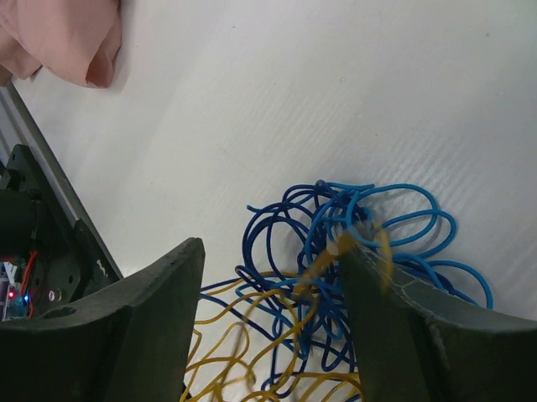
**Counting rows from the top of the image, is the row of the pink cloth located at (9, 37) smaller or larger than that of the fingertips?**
smaller

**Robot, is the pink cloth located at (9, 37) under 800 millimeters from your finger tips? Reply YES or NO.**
YES

